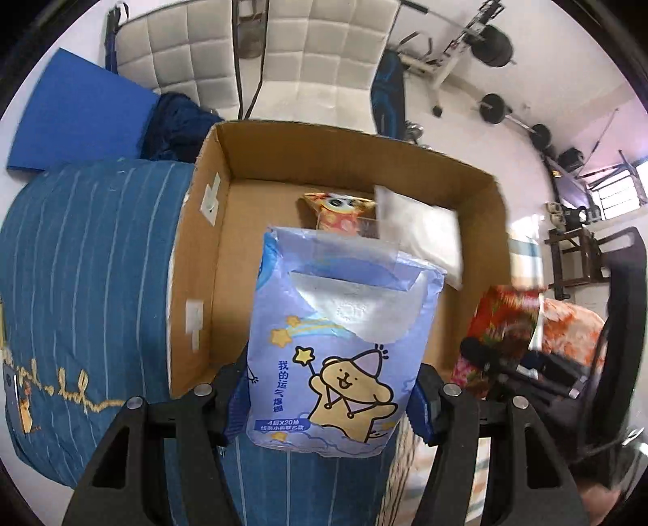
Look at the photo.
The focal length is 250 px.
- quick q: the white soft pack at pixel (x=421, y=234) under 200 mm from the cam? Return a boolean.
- False
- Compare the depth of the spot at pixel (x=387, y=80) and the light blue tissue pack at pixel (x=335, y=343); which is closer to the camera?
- Closer: the light blue tissue pack at pixel (x=335, y=343)
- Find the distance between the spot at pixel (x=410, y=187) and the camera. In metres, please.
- Roughly 0.309 m from the viewpoint.
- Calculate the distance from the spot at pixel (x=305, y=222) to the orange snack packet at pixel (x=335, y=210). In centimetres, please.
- Straight line: 4.8 cm.
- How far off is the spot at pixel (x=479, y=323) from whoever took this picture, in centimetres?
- It's 17.4 cm away.
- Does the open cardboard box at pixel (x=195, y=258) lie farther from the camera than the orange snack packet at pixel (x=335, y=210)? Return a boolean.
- False
